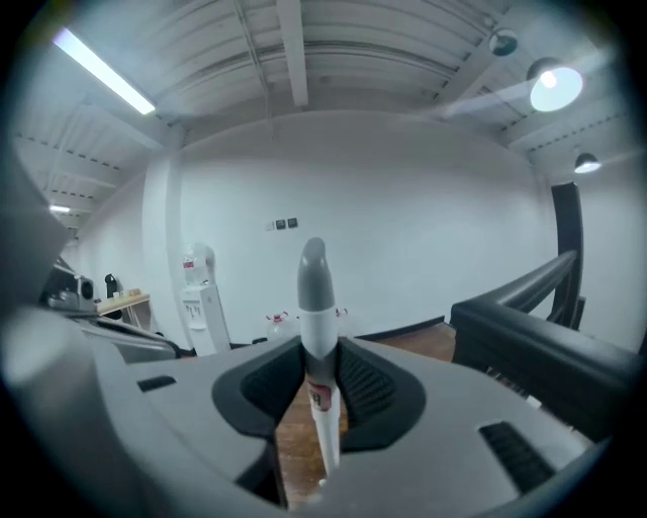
Measured from the camera, pixel (400,198) is 1.45 metres away.
The camera sees the broom at (314,305) at a depth of 0.08 metres.
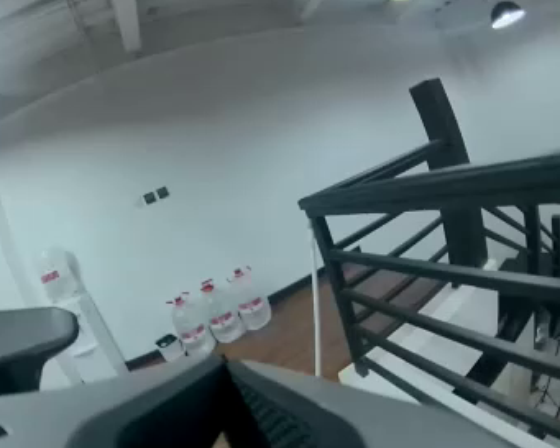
Measured from the camera, the handle at (317,320) is 0.98 metres away.
The camera sees pixel (347,168) at a depth of 2.71 metres.
